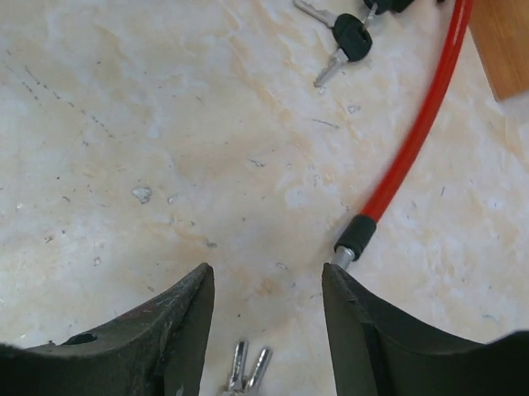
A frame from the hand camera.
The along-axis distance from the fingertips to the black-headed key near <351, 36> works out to 16.1 centimetres.
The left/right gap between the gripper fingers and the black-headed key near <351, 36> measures 5.1 centimetres to the right.
